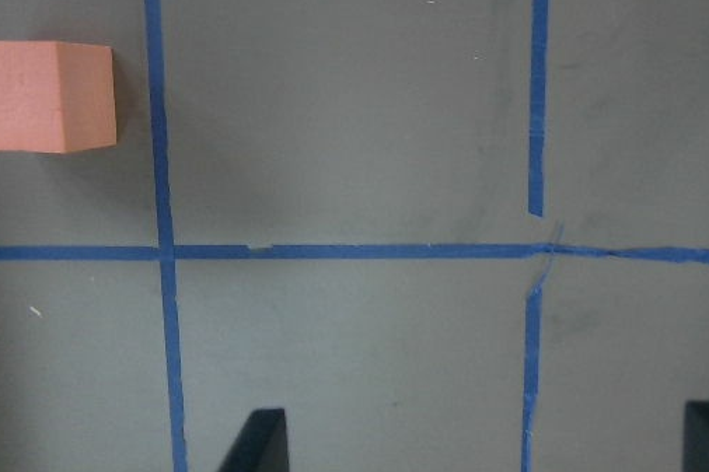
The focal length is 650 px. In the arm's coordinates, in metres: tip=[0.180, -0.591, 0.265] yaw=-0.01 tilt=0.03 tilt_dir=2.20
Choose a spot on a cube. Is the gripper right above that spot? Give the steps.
Cube: at (48, 100)
Where the gripper would land: (460, 235)
Offset right in the picture ≈ -0.227 m
Offset up in the picture ≈ 0.091 m
Picture right, in the arm's axes = (cos(yaw), sin(yaw)) = (cos(-0.01), sin(-0.01)) = (1.000, -0.010)
Picture up, in the arm's axes = (-sin(yaw), cos(yaw)) = (0.010, 1.000)
Move = offset right × picture right + offset up × picture up = -0.227 × (1.000, -0.010) + 0.091 × (0.010, 1.000) = (-0.226, 0.093) m
New position = tip + move = (0.180, -0.591) + (-0.226, 0.093) = (-0.046, -0.498) m
Distance to move = √((-0.226)² + 0.093²) = 0.244 m
Lined up (within 0.02 m)? 0.244 ≥ 0.02, so no
